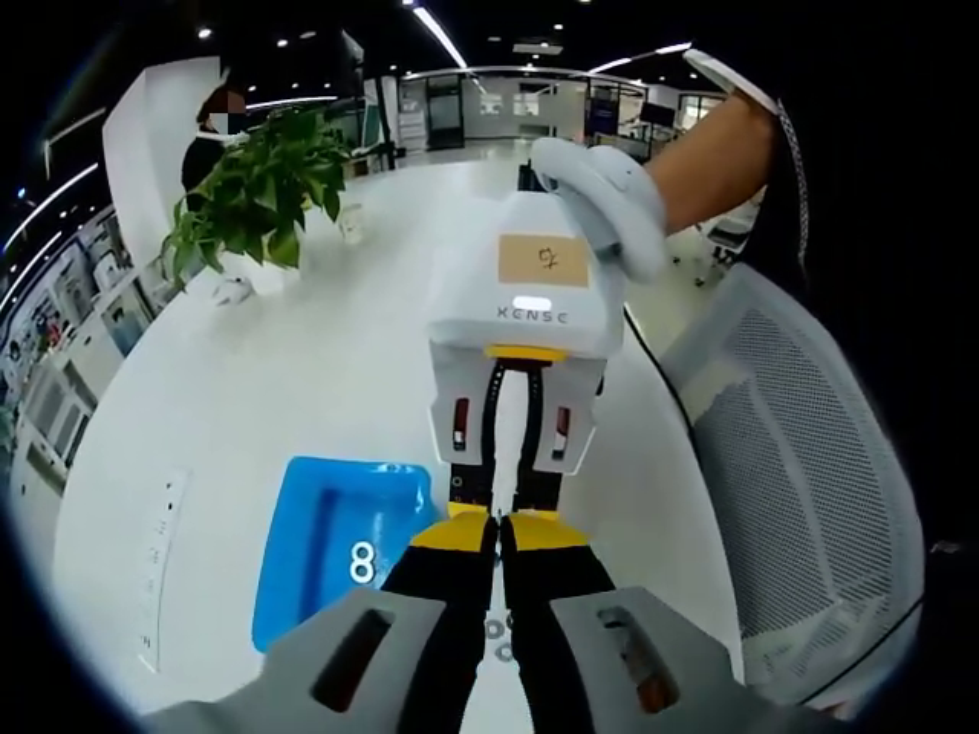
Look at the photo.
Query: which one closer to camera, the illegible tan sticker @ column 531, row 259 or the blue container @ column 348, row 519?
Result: illegible tan sticker
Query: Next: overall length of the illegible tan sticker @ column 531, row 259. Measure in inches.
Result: 1.0
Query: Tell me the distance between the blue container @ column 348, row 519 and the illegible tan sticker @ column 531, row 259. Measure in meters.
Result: 0.256
